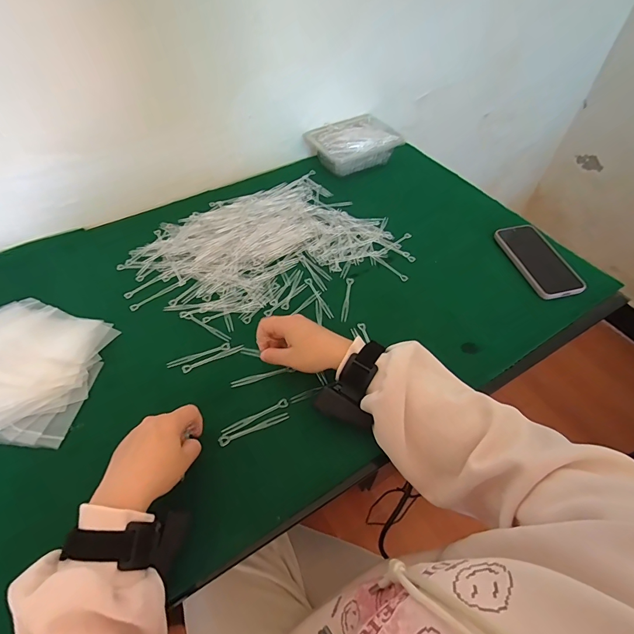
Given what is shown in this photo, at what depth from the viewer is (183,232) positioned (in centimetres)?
64.4

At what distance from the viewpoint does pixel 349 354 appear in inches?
16.84

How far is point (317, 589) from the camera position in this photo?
539 mm

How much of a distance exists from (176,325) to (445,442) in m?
0.40

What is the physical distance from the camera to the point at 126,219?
2.329 ft

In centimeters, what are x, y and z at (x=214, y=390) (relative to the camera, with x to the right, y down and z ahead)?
(-14.0, 10.0, 50.8)

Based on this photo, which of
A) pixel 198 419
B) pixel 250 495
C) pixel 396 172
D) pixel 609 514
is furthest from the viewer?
pixel 396 172

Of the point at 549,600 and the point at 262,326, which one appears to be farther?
the point at 262,326

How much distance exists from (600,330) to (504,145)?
2.643 ft

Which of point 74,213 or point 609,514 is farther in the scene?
point 74,213

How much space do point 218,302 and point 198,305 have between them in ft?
0.10

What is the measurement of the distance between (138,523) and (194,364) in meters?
0.22

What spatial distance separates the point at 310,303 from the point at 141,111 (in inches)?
16.70

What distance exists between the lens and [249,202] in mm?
697

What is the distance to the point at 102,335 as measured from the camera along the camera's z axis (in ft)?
1.74

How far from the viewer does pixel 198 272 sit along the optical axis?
60.3cm

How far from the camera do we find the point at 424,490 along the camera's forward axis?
0.42 meters

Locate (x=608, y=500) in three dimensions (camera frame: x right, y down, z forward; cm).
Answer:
(21.3, 13.4, 27.2)

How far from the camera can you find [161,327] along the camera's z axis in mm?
546

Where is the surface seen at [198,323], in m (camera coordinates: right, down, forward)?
(-0.174, 0.010, 0.549)

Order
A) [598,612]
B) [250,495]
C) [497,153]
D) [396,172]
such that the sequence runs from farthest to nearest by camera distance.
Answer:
[497,153], [396,172], [250,495], [598,612]

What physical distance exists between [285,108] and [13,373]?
634 mm

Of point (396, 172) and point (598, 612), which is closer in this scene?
point (598, 612)
